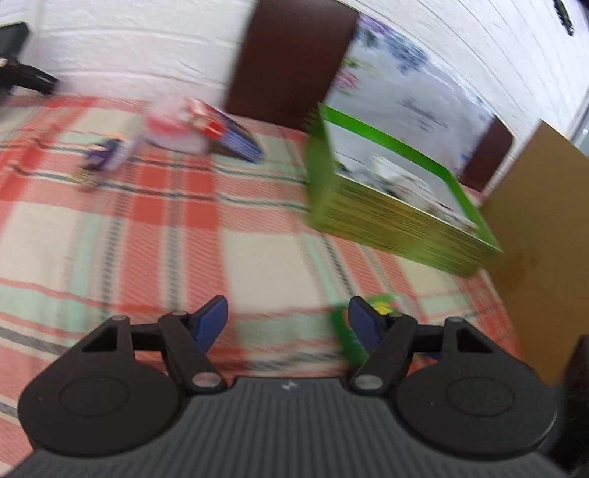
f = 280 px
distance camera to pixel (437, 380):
0.055 metres
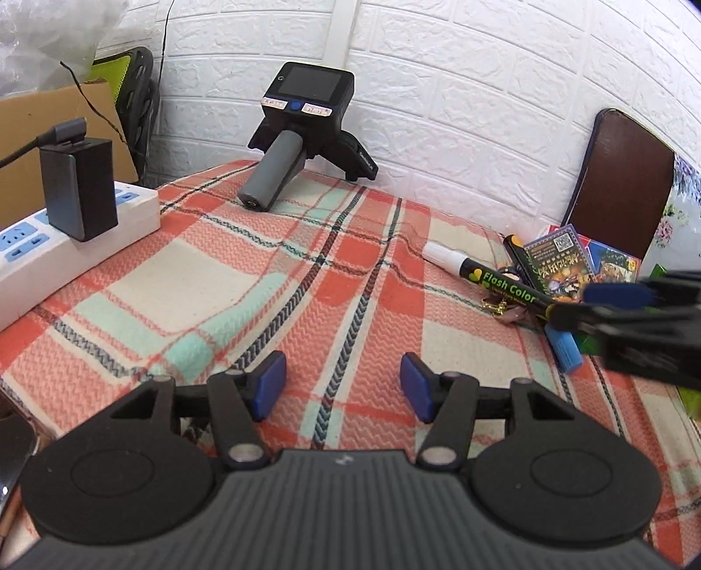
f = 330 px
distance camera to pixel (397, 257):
0.244 metres
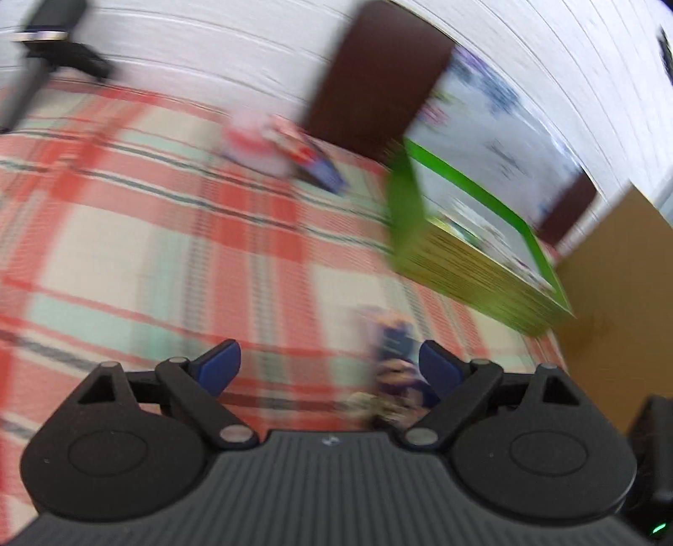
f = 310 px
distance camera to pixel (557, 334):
0.402 metres
